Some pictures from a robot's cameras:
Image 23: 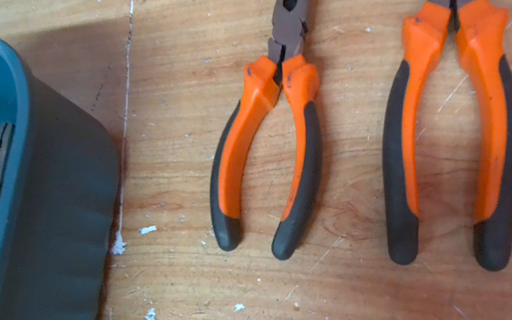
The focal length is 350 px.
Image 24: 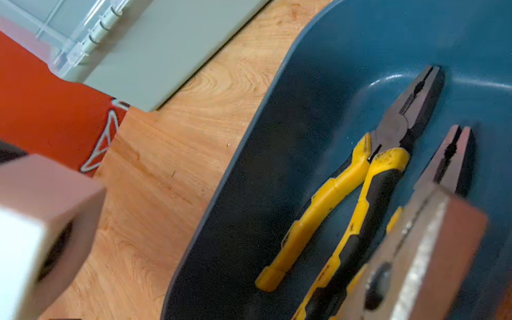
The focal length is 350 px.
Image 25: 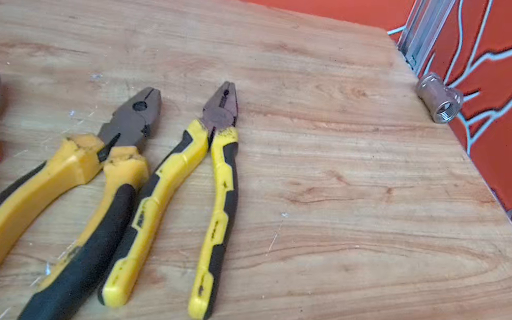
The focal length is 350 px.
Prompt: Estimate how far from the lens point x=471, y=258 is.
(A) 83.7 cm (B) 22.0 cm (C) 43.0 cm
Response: B

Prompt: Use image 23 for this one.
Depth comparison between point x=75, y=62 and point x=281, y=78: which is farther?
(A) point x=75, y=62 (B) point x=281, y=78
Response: A

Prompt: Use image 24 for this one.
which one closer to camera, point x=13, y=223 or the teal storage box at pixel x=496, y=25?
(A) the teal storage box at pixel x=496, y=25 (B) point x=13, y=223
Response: B

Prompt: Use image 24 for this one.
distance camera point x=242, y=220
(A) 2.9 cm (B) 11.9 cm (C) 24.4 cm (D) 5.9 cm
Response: C

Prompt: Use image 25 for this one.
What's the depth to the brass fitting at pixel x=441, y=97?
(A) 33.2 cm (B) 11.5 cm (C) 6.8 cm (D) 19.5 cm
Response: A

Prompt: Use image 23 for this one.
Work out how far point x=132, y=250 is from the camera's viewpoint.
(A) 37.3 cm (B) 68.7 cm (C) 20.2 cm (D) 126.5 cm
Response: C

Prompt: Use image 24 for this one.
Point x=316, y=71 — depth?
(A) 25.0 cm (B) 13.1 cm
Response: A

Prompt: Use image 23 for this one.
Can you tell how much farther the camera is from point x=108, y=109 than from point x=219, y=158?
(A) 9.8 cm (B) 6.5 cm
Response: B

